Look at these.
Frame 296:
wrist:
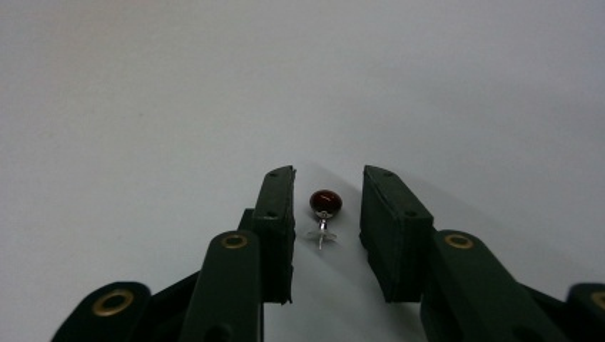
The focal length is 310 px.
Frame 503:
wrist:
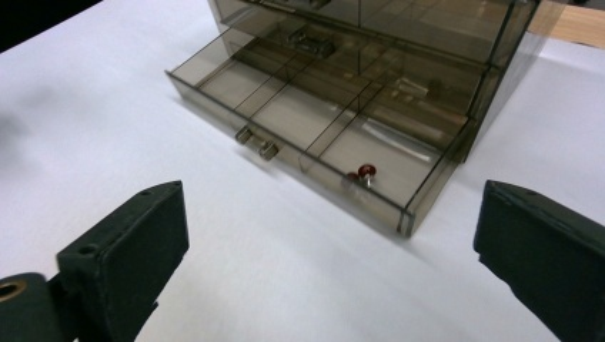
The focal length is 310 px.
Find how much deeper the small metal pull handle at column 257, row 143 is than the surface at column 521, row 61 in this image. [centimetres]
about 4.9 cm
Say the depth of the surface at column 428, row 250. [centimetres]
about 17.0 cm
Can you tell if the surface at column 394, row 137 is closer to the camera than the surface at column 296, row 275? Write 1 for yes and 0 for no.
0
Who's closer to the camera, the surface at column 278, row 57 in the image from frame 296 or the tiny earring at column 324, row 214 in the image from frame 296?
the tiny earring at column 324, row 214 in the image from frame 296
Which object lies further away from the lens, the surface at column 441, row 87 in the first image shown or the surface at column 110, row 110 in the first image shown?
the surface at column 110, row 110 in the first image shown
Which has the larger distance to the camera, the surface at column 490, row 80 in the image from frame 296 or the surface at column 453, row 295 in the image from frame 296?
the surface at column 490, row 80 in the image from frame 296
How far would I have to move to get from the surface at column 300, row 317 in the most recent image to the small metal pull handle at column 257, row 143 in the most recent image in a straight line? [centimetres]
about 11.3 cm
